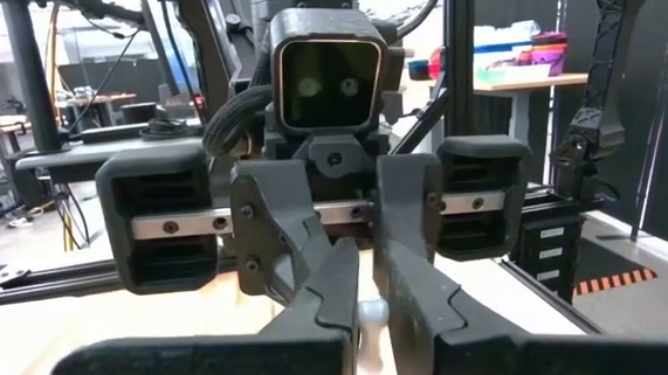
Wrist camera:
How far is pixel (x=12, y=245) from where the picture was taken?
about 115.6 inches
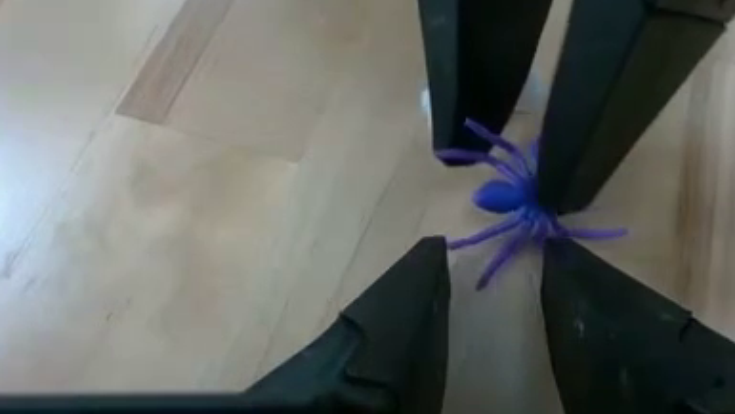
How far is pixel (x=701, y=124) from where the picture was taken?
about 4.4 inches
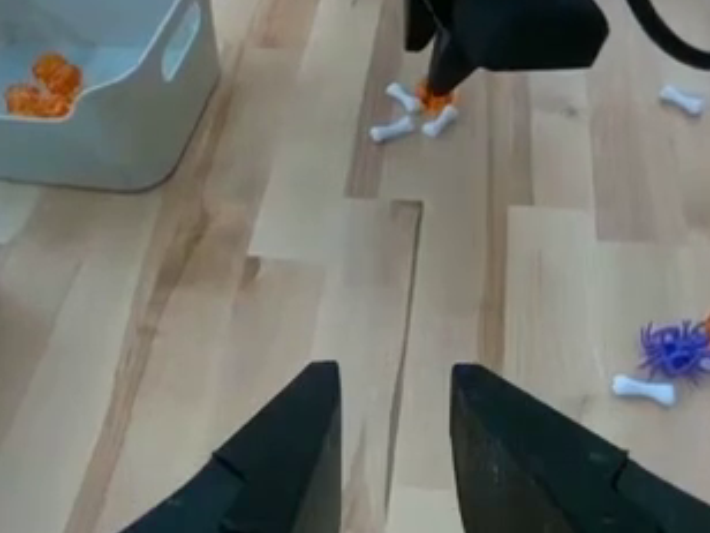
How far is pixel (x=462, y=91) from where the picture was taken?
about 17.6 inches
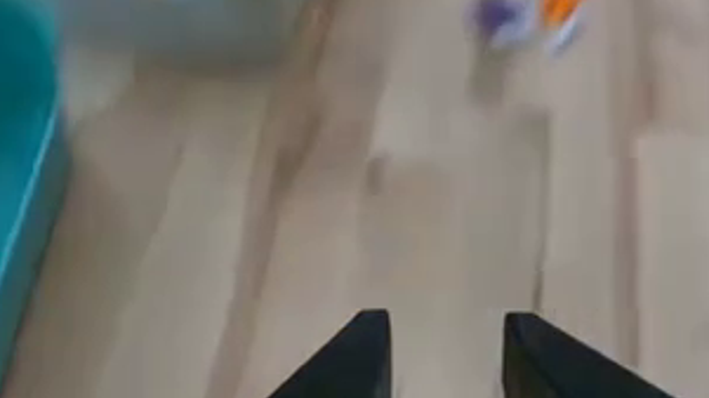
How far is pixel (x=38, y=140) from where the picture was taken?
about 14.5 inches
